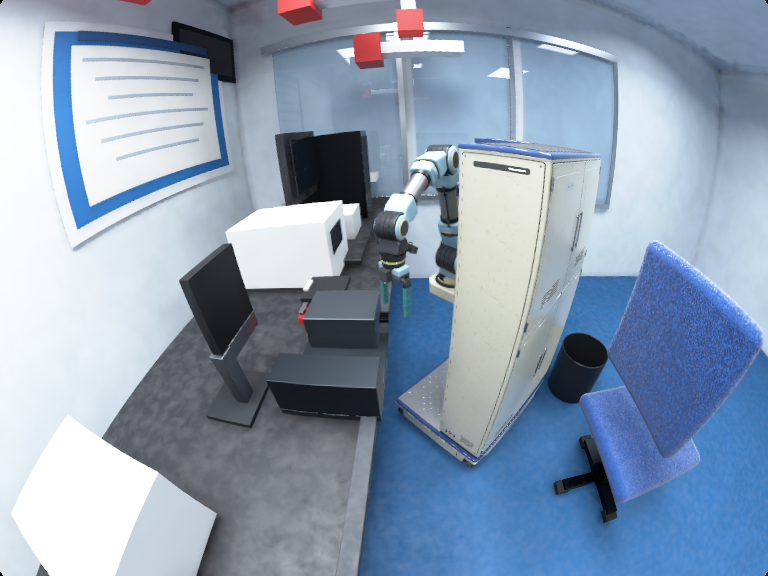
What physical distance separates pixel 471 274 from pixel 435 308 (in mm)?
1760

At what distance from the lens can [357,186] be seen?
6.454 feet

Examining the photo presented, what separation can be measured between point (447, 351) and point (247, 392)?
1602 mm

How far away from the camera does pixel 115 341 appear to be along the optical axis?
3.631 feet

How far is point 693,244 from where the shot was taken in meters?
2.35

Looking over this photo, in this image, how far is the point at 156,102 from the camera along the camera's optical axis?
1.20m

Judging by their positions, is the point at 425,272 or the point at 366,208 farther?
the point at 425,272

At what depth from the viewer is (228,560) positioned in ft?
1.12

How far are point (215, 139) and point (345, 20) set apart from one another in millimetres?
1553

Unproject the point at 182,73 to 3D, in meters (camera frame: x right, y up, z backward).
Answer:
(-1.500, 1.597, -1.339)

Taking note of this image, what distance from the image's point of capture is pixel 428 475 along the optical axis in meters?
1.26

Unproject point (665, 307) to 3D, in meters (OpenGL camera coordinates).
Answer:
(0.793, -0.055, -0.533)

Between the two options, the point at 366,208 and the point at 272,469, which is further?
the point at 366,208

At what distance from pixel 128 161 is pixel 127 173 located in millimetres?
76

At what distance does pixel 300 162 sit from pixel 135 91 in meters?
1.26

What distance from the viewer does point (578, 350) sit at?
1640mm

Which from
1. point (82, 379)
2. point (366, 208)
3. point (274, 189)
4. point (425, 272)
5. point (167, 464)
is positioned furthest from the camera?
point (425, 272)

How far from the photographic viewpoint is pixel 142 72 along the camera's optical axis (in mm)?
983

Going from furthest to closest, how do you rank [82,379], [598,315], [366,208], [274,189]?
[274,189] > [598,315] > [366,208] > [82,379]

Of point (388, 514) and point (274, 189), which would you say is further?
point (274, 189)

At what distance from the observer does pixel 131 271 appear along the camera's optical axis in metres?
1.26

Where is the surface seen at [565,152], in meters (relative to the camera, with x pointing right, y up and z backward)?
(0.492, 0.367, -0.612)

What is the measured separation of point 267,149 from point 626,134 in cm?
369.5
